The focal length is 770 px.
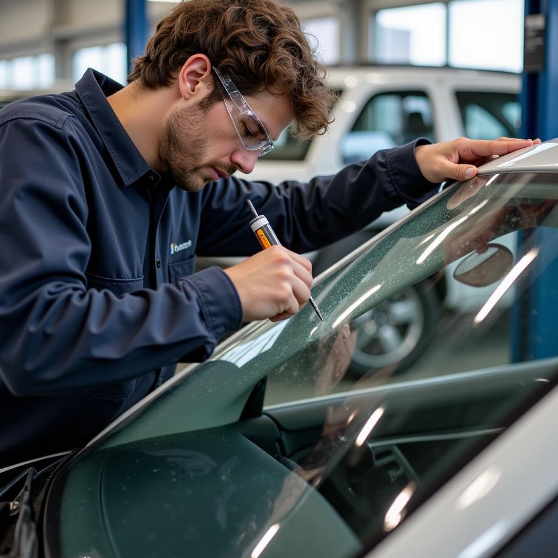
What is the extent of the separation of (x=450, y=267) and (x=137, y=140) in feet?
2.30

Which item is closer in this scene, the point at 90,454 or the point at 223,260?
the point at 90,454

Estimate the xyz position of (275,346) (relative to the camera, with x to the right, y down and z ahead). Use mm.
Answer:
(-8, 137, 1555)

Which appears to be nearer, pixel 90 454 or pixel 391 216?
pixel 90 454

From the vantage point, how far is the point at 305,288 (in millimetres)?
1286

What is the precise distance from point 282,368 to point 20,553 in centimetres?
63

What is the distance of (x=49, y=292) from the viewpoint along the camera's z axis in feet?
3.84

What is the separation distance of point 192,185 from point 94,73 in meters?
0.33

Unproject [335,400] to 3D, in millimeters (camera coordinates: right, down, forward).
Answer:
(114, 245, 1542)

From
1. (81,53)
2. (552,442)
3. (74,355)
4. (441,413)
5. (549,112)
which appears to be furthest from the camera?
(81,53)

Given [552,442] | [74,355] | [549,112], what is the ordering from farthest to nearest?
1. [549,112]
2. [74,355]
3. [552,442]

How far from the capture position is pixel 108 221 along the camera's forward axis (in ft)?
5.03

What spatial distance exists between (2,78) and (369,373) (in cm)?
1751

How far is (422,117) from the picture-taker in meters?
4.67

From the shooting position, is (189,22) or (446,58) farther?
(446,58)

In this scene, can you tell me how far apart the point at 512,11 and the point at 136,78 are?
8.15 metres

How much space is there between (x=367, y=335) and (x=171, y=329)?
124 inches

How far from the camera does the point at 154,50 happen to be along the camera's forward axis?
5.39ft

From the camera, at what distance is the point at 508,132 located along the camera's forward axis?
4.90 m

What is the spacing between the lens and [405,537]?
86cm

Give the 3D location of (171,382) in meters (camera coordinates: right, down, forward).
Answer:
(-0.23, 0.22, 1.61)

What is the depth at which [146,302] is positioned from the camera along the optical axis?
120 centimetres

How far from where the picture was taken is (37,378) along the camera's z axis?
1.13 metres
